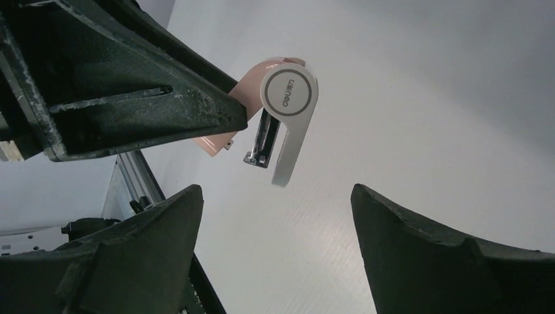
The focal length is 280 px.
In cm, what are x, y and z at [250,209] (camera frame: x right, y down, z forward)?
(-3.7, 6.4, 35.0)

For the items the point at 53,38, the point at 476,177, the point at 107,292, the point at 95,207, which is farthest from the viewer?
the point at 95,207

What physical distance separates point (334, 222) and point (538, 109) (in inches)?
6.63

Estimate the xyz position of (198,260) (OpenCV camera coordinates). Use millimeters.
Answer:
(-125, 157, 429)

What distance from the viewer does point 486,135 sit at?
0.187 m

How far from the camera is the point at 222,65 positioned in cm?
41.1

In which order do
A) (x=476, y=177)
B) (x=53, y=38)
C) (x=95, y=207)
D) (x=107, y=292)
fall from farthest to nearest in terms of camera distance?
(x=95, y=207)
(x=476, y=177)
(x=53, y=38)
(x=107, y=292)

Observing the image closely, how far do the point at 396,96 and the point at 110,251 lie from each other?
225mm

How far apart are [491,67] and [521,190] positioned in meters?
0.083

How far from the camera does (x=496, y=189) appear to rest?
0.181 meters

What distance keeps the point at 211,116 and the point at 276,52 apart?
233mm

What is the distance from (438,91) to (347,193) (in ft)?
0.365

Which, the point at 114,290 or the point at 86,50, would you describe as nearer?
the point at 114,290

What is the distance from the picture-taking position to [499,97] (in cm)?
18.3

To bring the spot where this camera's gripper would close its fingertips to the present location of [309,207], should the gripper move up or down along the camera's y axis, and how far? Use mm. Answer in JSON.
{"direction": "down", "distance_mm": 33}

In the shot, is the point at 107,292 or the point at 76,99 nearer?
the point at 107,292

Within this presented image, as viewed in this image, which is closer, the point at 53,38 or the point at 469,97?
the point at 53,38

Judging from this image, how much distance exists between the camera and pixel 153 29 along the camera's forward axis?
0.138 metres

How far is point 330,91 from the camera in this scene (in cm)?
27.6

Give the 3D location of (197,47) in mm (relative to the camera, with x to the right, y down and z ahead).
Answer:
(-138, -183, 466)

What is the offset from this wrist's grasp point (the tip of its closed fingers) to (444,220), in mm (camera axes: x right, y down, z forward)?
(120, 29, 52)

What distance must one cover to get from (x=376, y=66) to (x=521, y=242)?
16.4 centimetres

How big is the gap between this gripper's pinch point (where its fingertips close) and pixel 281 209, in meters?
0.169

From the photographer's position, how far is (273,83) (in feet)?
0.392

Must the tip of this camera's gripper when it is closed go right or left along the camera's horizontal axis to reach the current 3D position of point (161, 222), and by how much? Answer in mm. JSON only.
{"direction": "left", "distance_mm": 39}

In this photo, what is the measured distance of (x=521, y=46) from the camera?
0.176 m

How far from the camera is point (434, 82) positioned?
0.211 m
